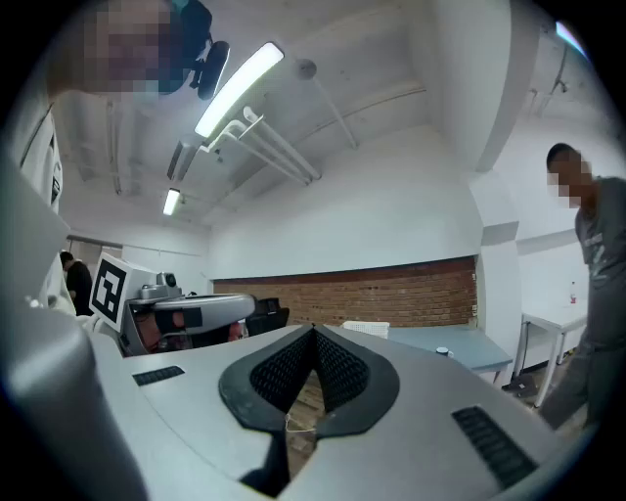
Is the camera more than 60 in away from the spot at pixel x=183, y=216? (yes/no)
yes
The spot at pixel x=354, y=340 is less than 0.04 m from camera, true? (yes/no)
no
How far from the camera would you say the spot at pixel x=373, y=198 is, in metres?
1.543 m
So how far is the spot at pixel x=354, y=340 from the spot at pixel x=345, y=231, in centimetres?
166.5 cm
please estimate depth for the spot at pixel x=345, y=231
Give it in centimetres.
168.5 cm
